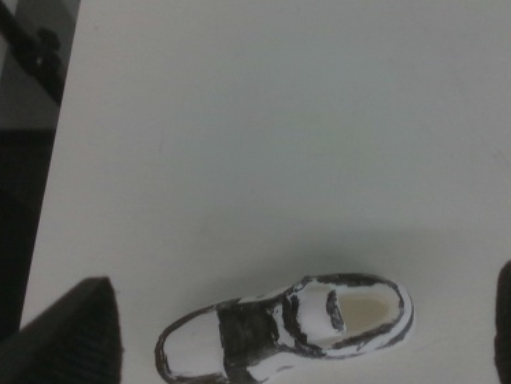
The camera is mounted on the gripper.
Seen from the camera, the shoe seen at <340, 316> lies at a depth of 35.3 cm.
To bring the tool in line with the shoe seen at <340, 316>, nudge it right.
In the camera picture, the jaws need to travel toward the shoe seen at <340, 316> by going down.
